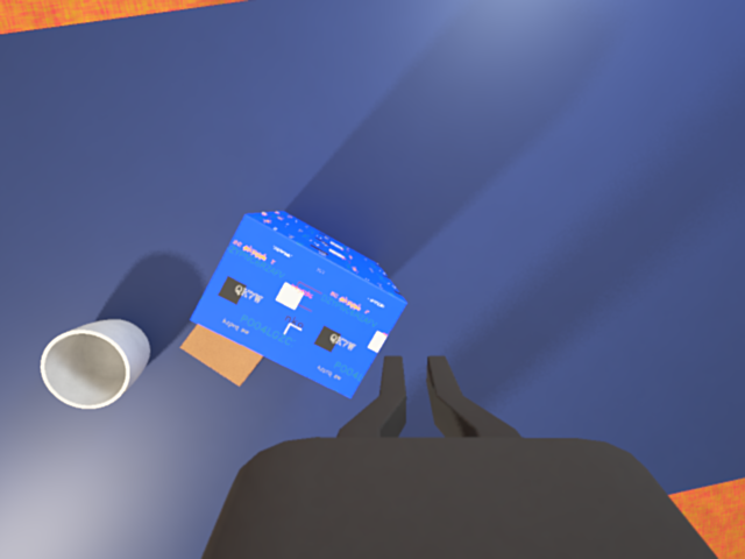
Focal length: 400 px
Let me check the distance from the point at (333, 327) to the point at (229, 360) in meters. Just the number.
0.253
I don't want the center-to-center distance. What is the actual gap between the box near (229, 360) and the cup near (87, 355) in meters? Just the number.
0.036
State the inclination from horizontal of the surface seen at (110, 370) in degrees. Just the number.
0
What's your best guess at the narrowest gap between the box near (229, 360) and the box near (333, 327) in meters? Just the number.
0.072
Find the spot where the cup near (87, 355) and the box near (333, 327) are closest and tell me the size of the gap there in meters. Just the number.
0.142
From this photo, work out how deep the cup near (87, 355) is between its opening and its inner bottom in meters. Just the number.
0.056
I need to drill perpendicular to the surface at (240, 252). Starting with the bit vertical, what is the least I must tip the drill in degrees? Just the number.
0
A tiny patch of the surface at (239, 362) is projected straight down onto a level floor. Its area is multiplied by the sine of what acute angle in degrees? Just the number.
90
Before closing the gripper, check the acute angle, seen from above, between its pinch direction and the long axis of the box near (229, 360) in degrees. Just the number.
39
